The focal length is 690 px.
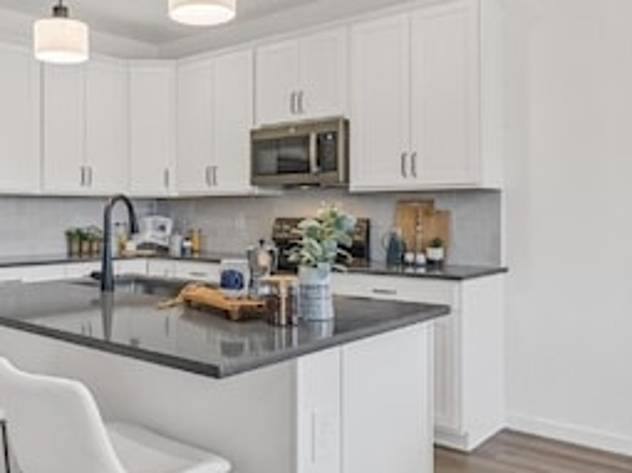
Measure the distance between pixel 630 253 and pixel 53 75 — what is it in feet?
12.2

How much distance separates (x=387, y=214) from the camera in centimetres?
457

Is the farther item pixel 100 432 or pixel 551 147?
pixel 551 147

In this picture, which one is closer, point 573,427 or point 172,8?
point 172,8

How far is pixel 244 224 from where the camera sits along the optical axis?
528cm

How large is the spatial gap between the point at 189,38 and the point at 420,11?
243 cm

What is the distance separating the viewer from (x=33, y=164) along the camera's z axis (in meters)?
4.57

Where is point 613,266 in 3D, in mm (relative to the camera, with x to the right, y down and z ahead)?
(1468, 142, 3773)

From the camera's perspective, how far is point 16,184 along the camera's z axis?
446 cm

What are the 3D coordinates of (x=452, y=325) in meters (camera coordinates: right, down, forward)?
(0.66, 0.45, 3.68)

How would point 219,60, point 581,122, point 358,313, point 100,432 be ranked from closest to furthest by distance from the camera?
point 100,432, point 358,313, point 581,122, point 219,60

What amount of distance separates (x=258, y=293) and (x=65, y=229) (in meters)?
3.36

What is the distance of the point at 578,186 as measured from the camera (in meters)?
3.86

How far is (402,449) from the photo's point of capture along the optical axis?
86.4 inches

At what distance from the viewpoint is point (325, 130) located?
4378mm

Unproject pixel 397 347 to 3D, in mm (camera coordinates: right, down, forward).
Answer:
(231, 333, 2162)

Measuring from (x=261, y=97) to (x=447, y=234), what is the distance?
155 cm

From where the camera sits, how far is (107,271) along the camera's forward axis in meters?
2.59

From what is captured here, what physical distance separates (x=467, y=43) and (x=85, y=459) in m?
3.13

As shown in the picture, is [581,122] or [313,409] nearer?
[313,409]

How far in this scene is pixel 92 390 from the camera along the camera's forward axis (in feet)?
7.42

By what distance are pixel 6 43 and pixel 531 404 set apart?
3905 mm

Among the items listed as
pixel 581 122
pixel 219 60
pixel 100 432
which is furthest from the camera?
pixel 219 60
